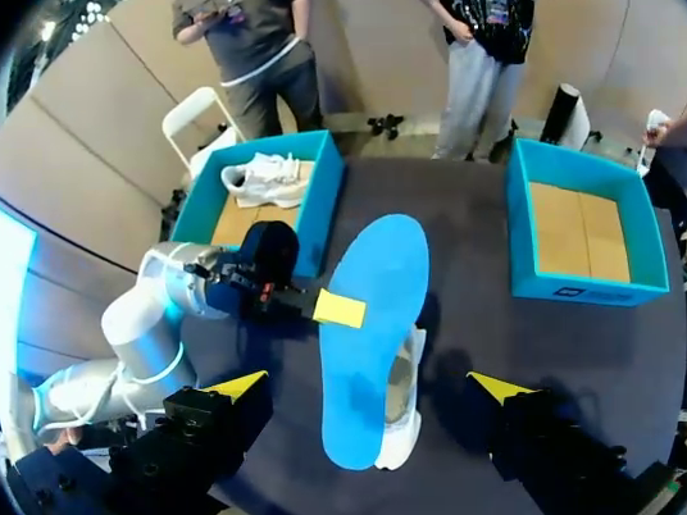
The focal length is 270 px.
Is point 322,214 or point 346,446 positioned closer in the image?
point 346,446

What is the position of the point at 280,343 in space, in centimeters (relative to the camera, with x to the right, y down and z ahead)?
(-14.1, 18.5, 55.6)

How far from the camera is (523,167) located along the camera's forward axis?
40.6 centimetres

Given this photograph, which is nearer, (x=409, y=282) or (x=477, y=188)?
(x=409, y=282)

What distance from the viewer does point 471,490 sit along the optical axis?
33.4cm

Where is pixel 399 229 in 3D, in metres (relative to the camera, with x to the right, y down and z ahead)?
(0.052, -0.027, 0.252)

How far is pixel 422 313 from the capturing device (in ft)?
1.64

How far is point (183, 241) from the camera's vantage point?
61.9cm

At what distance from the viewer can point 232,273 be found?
22.0cm

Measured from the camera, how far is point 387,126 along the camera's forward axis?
1658 mm

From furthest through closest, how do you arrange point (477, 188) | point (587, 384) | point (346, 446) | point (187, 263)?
point (477, 188), point (587, 384), point (187, 263), point (346, 446)

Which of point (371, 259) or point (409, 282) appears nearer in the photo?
point (409, 282)

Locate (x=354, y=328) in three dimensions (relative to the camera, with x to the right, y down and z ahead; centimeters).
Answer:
(0.9, 6.0, 22.1)

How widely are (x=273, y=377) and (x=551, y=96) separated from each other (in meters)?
2.09

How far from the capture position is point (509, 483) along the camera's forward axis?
313 mm

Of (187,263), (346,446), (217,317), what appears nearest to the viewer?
(346,446)

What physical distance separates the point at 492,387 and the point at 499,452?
0.085ft

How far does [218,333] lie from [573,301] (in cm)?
82.5

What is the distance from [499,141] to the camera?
4.787ft

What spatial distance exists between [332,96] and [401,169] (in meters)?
1.35

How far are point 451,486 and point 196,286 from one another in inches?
21.99

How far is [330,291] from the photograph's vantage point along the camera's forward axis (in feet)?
0.81

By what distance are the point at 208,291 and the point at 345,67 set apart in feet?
5.32
